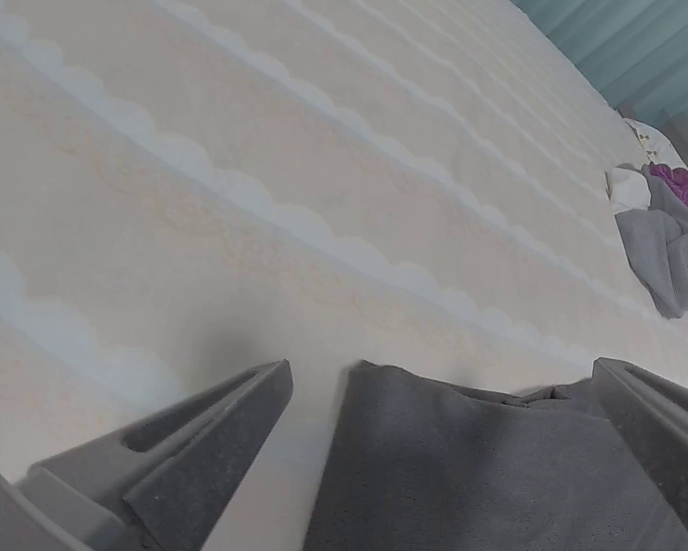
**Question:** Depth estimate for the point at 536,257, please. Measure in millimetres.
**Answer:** Roughly 208 mm

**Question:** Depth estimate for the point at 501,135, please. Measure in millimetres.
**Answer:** Roughly 258 mm

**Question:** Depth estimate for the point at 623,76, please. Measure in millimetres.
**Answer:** Roughly 963 mm

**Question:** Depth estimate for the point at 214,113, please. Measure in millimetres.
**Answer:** Roughly 138 mm

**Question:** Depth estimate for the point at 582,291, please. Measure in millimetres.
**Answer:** Roughly 222 mm

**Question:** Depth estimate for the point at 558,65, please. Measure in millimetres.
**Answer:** Roughly 599 mm

